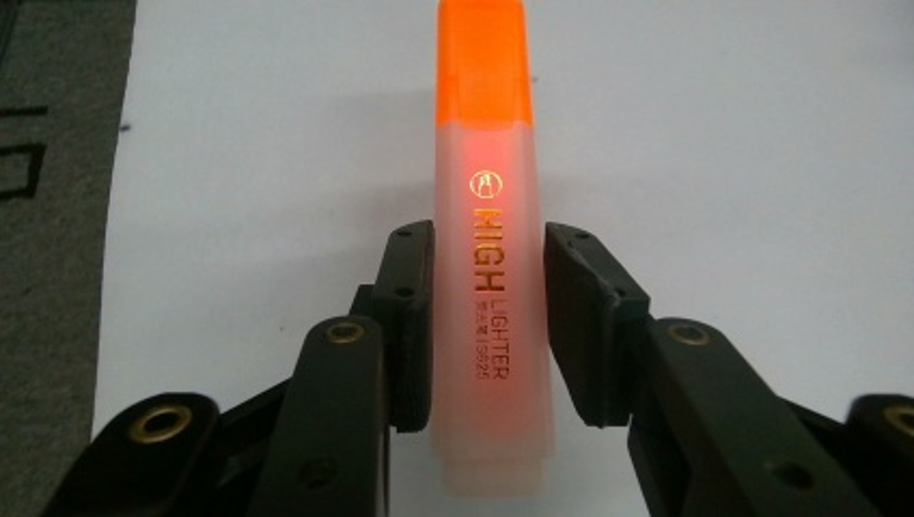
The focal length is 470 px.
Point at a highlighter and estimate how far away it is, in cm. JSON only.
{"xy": [490, 388], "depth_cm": 8.8}
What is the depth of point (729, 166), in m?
0.186
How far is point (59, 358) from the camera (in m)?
0.847
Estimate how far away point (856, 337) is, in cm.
16.1
